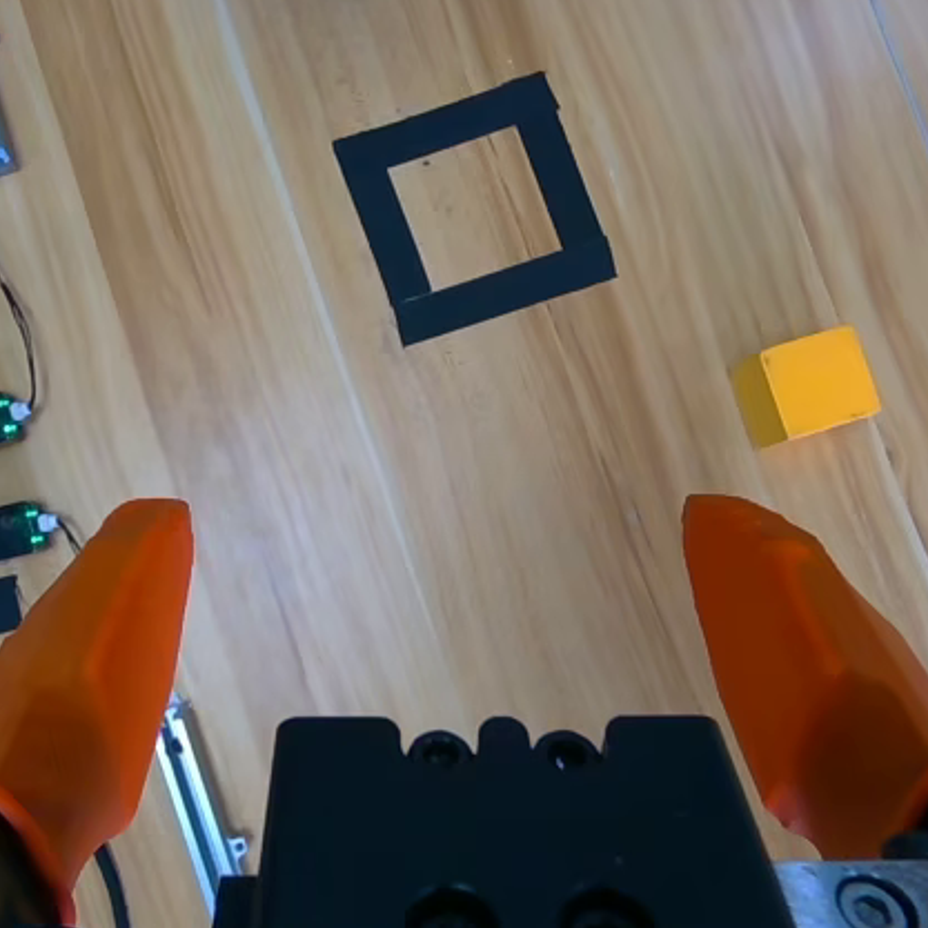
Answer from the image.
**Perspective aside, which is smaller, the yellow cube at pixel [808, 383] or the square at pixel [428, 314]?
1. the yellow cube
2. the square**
1

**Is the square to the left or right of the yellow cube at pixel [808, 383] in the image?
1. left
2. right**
1

